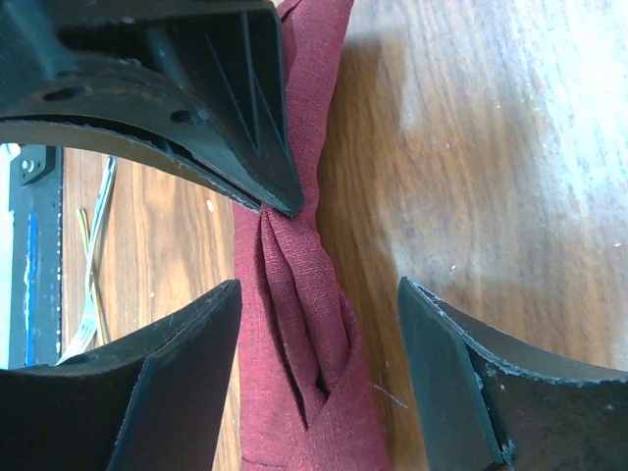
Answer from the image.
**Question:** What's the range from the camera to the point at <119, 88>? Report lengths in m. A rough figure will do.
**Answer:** 0.08 meters

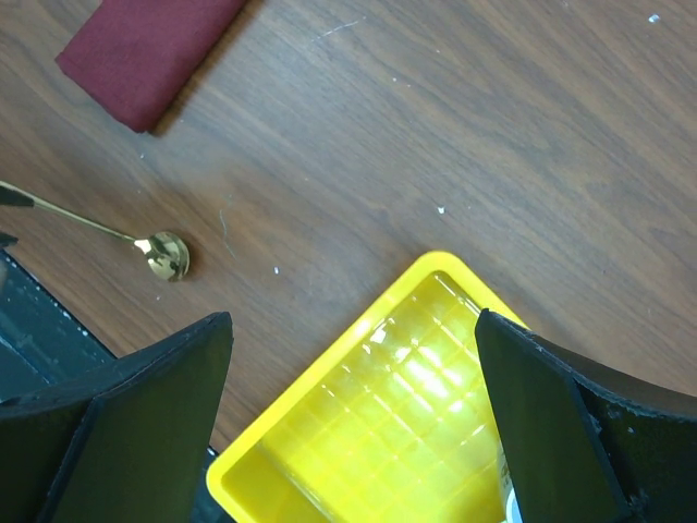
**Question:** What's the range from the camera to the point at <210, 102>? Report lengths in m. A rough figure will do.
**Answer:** 0.35 meters

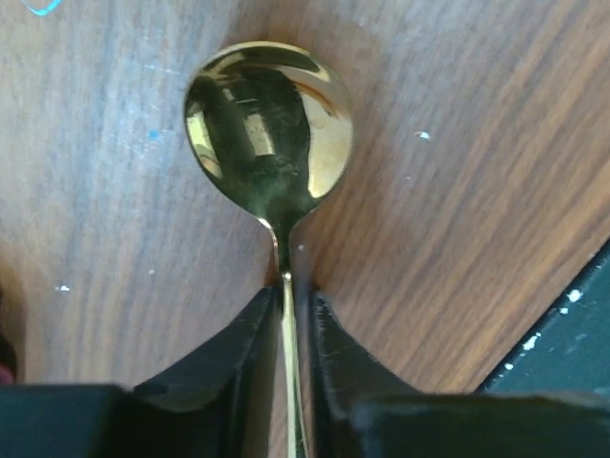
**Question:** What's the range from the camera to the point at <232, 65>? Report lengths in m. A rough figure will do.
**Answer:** 0.10 meters

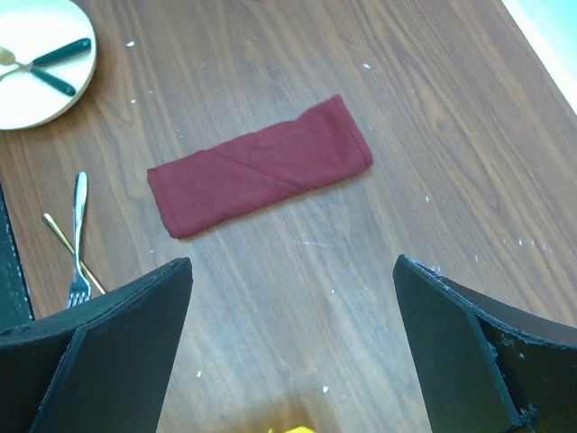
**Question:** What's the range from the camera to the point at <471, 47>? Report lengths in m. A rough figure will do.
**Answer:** 0.46 meters

